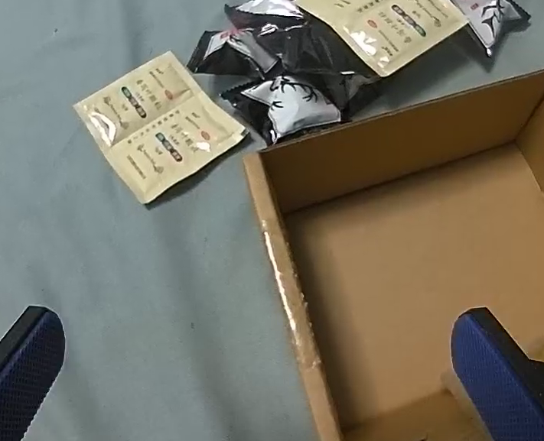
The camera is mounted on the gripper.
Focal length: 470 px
Query: So how far away from us is the surface at column 141, row 234 in this picture (centimeters)?
Result: I'd say 26.9 centimeters.
Query: So how far away from us is the surface at column 262, row 194 in this picture (centimeters)?
Result: Maybe 19.0 centimeters.
Query: Locate a beige sachet and estimate the distance from the camera (centimeters). Not visible? Then just say 'skip'.
Result: column 380, row 24, 26.1 centimeters
Query: Find the empty brown cardboard box. Give the pixel, then the depth in centimeters. Not visible? Then just say 'skip'.
Result: column 449, row 264, 24.4 centimeters
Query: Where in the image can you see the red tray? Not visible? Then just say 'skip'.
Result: skip
